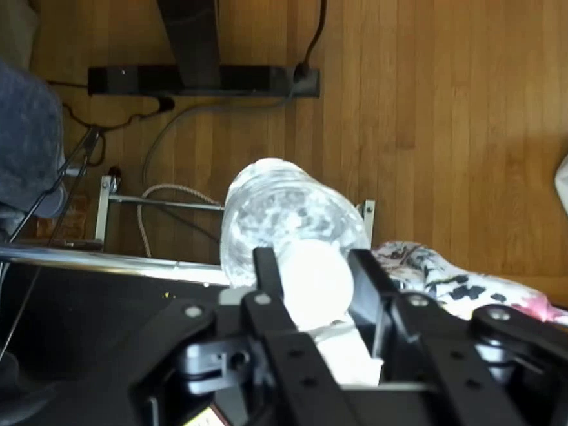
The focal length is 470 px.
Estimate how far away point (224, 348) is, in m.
0.100
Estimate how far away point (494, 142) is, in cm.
139.8
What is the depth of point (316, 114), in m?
1.396
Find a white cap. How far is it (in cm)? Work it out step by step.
Pixel: (314, 272)
Edges: (310, 239), (324, 325)
Size in the image = sqrt((324 - 310)^2 + (325 - 239)^2) = 87 px
True size ≈ 3.2 cm
Distance from the camera = focal length * true size / size in the image = 470 * 3.2 / 87 = 17.3 cm
